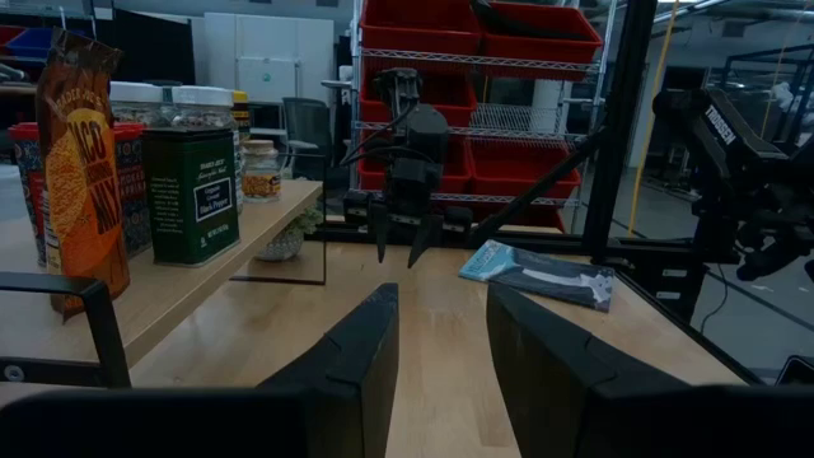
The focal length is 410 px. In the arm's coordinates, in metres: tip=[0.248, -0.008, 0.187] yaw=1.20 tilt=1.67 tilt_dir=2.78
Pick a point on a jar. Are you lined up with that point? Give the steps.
Jar: pixel (261, 173)
Spot straight below the gripper: below the image
Gap right in the image ≈ -0.158 m
Gap up in the image ≈ 0.303 m
Image right, in the arm's axes = (cos(yaw), sin(yaw)) = (cos(1.20), sin(1.20)) = (0.362, 0.932)
Image up, in the arm's axes = (-sin(yaw), cos(yaw)) = (-0.932, 0.362)
Move = gap right × image right + gap up × image up = -0.158 × (0.362, 0.932) + 0.303 × (-0.932, 0.362) = (-0.340, -0.038) m
New position = tip + move = (0.248, -0.008) + (-0.340, -0.038) = (-0.092, -0.046) m
Length of the move = √((-0.340)² + (-0.038)²) = 0.342 m
Lined up (within 0.02 m)? 0.342 ≥ 0.02, so no
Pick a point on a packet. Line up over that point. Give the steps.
Packet: pixel (85, 253)
Spot straight below the gripper: below the image
Gap right in the image ≈ -0.161 m
Gap up in the image ≈ 0.079 m
Image right, in the arm's axes = (cos(yaw), sin(yaw)) = (cos(1.20), sin(1.20)) = (0.362, 0.932)
Image up, in the arm's axes = (-sin(yaw), cos(yaw)) = (-0.932, 0.362)
Move = gap right × image right + gap up × image up = -0.161 × (0.362, 0.932) + 0.079 × (-0.932, 0.362) = (-0.132, -0.121) m
New position = tip + move = (0.248, -0.008) + (-0.132, -0.121) = (0.116, -0.129) m
Length of the move = √((-0.132)² + (-0.121)²) = 0.179 m
Lined up before moving (within 0.02 m)? 0.179 ≥ 0.02, so no
